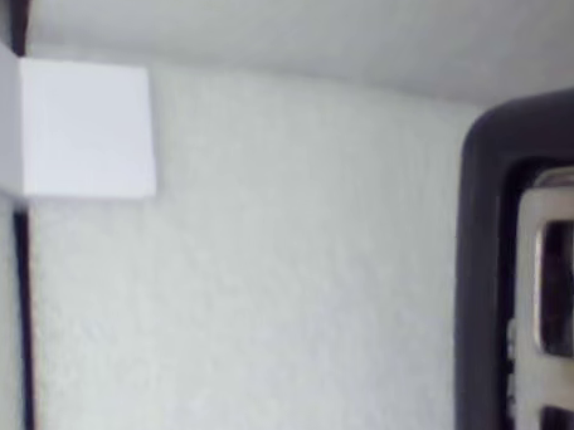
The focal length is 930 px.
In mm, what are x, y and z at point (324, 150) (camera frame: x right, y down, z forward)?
(20, -37, 538)

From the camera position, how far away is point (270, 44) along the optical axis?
1.694 feet

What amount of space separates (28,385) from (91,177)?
4.05 inches

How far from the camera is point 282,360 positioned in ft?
1.60

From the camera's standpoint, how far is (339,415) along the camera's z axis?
489mm

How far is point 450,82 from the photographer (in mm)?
561

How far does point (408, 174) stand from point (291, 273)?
0.330 feet

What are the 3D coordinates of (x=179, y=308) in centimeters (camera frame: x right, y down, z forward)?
(-5.4, 4.7, 47.9)

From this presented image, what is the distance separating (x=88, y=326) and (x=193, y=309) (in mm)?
50

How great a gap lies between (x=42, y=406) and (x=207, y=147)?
155 millimetres

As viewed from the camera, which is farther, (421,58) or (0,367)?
(421,58)

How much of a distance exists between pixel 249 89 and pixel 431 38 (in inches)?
4.16

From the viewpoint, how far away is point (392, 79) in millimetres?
556

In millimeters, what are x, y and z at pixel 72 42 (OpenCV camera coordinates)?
(-109, -89, 509)

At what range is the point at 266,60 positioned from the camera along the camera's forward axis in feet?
1.75

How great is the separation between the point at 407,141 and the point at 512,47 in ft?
0.28

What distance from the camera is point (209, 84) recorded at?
1.730 feet

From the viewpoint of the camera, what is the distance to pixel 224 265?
0.49 metres

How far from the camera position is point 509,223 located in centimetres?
38.8
